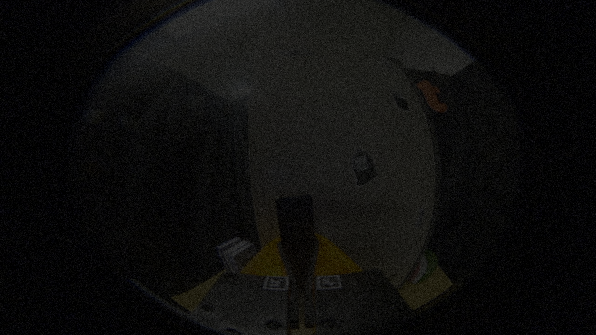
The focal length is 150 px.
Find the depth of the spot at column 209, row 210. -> 0.753 m
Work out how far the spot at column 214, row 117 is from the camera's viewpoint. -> 0.838 m
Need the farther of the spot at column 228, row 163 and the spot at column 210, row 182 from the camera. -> The spot at column 228, row 163
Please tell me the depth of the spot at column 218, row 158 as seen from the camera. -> 0.864 m
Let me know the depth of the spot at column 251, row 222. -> 0.939 m
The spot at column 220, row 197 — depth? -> 0.844 m
